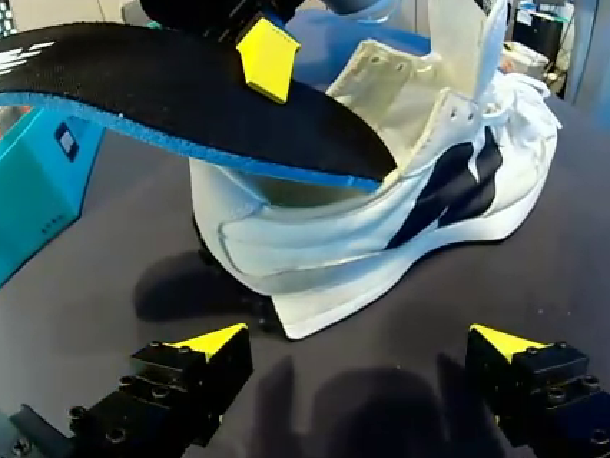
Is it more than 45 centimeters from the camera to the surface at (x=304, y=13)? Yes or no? Yes.
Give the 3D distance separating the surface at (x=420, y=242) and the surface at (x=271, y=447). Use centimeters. It comes to 15 centimeters.
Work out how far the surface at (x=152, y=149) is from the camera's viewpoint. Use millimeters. Approximately 376 millimeters.
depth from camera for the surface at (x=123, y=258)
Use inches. 10 inches, roughly.
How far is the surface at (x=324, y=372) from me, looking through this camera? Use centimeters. Approximately 16 centimeters.
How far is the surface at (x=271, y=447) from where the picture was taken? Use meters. About 0.14 meters.
